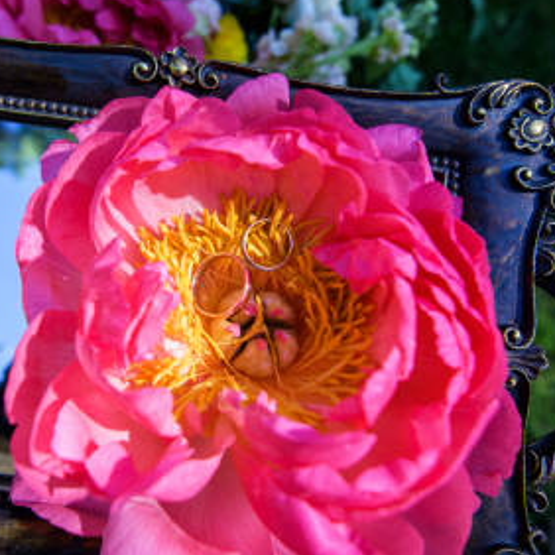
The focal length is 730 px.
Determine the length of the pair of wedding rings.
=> 4.0 cm
